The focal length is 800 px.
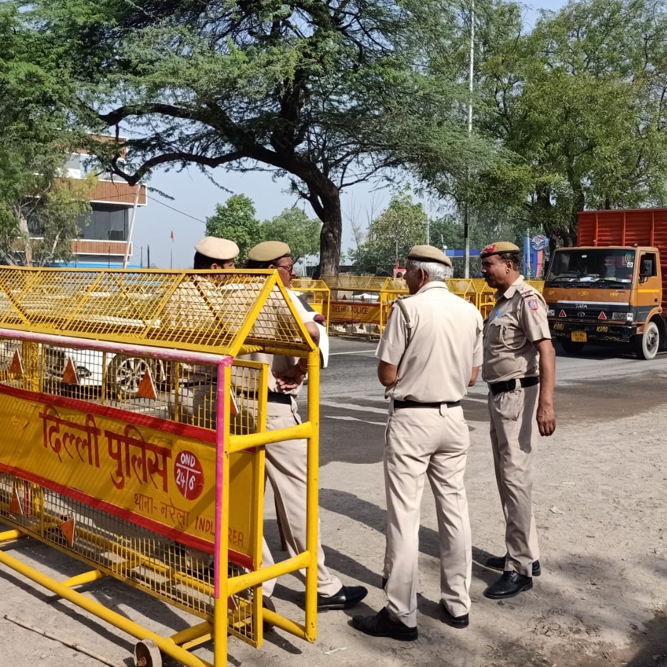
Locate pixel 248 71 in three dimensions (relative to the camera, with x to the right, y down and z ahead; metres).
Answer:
(-1.86, -5.73, 17.45)

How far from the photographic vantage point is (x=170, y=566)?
381 centimetres

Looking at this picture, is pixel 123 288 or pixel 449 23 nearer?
pixel 123 288

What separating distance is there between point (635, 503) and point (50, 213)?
4419 cm

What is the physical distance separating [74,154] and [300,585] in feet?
60.3

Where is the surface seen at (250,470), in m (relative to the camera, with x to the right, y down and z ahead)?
(-0.36, 0.59, 3.47)

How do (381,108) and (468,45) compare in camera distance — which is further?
(468,45)

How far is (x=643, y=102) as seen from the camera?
32.2m

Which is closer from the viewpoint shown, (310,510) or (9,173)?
(310,510)

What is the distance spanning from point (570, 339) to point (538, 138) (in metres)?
13.3

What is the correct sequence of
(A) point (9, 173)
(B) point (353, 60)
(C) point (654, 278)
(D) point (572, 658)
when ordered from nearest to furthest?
1. (D) point (572, 658)
2. (C) point (654, 278)
3. (B) point (353, 60)
4. (A) point (9, 173)

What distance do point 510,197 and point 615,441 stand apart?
20620 millimetres

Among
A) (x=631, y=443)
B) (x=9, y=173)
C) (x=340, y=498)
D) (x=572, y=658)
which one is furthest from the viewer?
(x=9, y=173)

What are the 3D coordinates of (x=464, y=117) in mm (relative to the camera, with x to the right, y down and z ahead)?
(3908, -6456, 23775)

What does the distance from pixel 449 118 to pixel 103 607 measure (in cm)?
1990

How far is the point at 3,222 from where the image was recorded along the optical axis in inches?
1283

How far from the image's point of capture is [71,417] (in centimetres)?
423

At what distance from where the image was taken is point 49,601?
13.5 feet

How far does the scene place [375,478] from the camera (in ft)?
21.8

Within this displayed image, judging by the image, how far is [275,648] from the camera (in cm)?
365

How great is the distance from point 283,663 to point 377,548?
5.04ft

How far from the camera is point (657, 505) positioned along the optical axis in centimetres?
591

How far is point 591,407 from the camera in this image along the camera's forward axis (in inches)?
408
